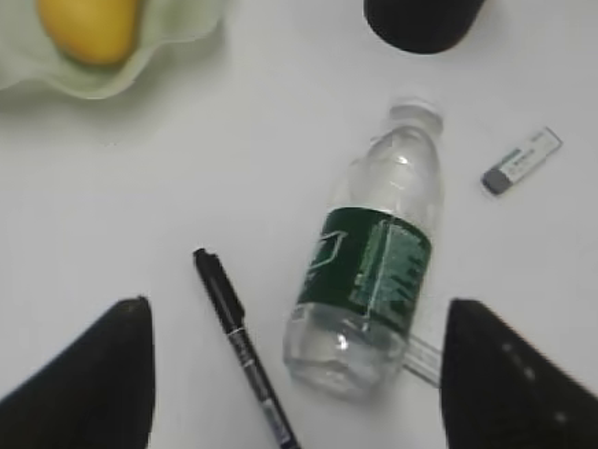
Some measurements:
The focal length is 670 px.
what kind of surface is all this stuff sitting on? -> a plain white surface
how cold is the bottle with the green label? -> Can't tell its temperature from a photo.
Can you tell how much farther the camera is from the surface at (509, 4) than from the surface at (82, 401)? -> approximately 38.9 cm
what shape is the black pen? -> It's long, thin and straight, like a slim rod.
